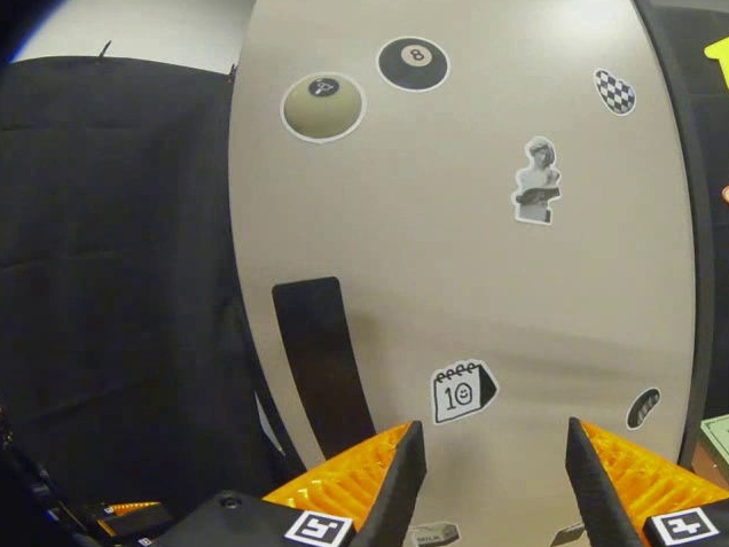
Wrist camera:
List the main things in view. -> Pale panel, stickers, black strip, dark fabric, gripper fingers
Tell me how far into the scene the spot at pixel x=467, y=257 sits, measured from the camera. (Unit: centimeters) Digits only. -> 19.4
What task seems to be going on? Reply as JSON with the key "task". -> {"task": "unclear; a gripper is facing a pale surface with stickers on it"}
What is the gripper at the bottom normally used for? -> It is normally used for grasping and holding objects.
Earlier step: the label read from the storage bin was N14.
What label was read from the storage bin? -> The label read from the storage bin was N14.
